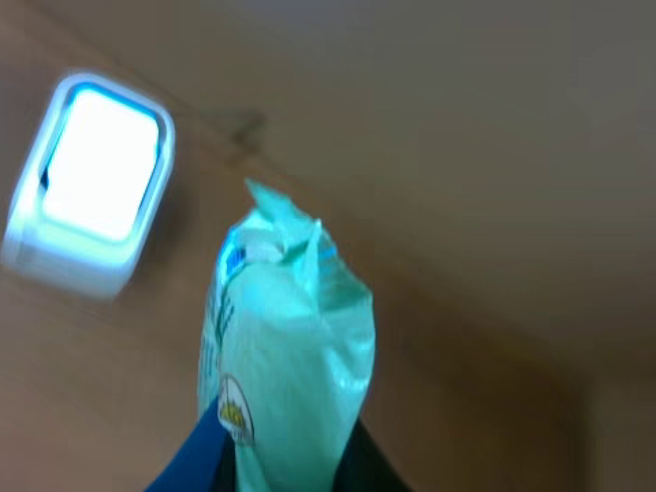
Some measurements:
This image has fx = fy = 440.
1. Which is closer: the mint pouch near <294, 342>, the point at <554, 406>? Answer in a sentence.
The nearer to the camera, of the mint pouch near <294, 342> and the point at <554, 406>, is the mint pouch near <294, 342>.
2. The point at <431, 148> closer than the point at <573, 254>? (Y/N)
Y
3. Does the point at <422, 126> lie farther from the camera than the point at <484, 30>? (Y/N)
Y
